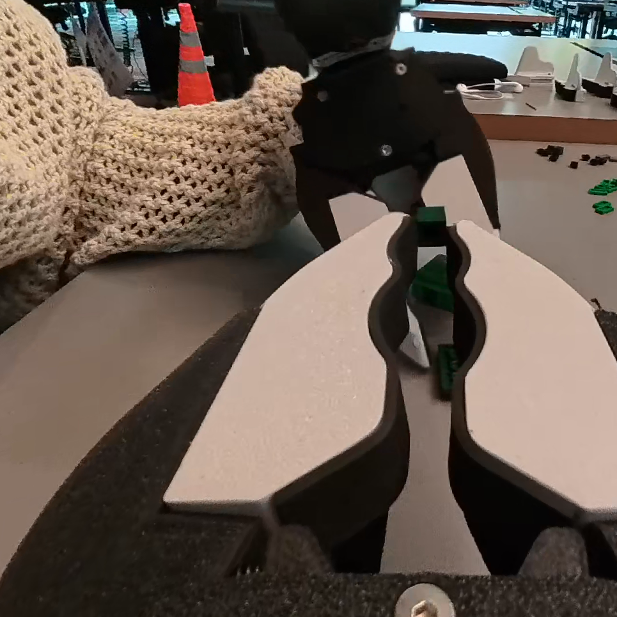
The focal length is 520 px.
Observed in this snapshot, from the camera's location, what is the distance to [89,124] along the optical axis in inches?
14.30

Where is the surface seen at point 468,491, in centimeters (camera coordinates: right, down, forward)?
(2.3, 2.6, 7.2)

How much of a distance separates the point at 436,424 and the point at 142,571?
17.1 cm

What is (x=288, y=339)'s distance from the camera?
3.59 inches

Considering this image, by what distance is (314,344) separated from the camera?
8.9 centimetres

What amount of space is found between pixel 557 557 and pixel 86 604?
0.050 meters

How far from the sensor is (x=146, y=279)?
0.349 m

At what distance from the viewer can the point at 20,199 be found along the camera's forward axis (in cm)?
31.8

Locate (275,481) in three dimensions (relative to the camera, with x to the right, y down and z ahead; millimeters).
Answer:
(-3, 21, 71)

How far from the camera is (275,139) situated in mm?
331

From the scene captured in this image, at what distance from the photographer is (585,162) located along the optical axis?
19.31 inches

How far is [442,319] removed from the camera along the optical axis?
0.281 metres

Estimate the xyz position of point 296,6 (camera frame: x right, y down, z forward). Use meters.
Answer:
(-0.002, -0.102, 0.170)

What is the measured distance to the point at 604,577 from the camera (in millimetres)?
57
